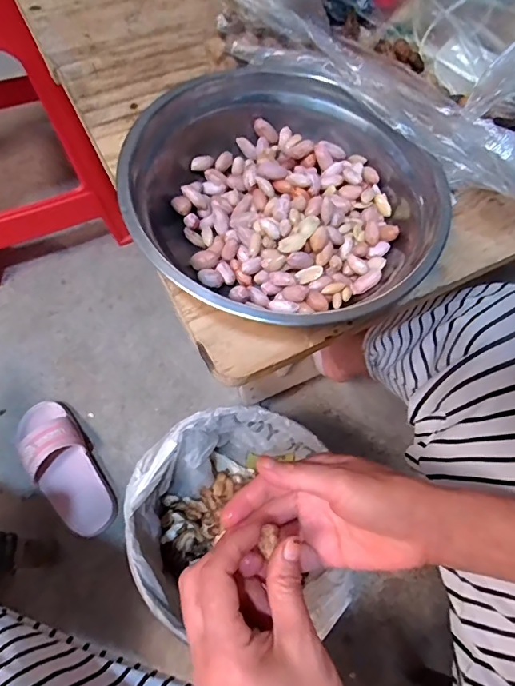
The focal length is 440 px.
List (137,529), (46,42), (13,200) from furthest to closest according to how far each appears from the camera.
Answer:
(13,200) → (137,529) → (46,42)

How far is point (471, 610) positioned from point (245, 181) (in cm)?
39.7

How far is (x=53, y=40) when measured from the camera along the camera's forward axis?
405 mm

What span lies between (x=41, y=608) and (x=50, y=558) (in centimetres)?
6.7

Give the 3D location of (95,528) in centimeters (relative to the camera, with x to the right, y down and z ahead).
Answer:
(-25.7, 29.5, 70.5)

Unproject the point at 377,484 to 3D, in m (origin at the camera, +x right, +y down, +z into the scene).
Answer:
(0.075, 0.088, 0.276)

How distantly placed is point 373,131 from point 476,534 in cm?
27.8

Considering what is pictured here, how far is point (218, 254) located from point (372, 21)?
31.0 centimetres

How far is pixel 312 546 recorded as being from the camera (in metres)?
0.306

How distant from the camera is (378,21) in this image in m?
0.428

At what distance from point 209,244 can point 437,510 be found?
0.226 metres

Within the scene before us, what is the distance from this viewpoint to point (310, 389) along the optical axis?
0.845 metres

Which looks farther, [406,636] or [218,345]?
[406,636]

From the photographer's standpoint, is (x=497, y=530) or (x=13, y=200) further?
(x=13, y=200)

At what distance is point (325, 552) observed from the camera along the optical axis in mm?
301

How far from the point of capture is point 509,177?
10.80 inches

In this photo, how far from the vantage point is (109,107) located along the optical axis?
37.2 centimetres

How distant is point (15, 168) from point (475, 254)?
1.090 m

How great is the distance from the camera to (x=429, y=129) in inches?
11.69

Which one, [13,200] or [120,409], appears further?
[13,200]

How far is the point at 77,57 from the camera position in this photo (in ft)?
1.305

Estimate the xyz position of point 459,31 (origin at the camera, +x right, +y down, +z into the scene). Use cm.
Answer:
(18.3, -28.2, 40.2)

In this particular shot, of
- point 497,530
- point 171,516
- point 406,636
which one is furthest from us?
point 406,636
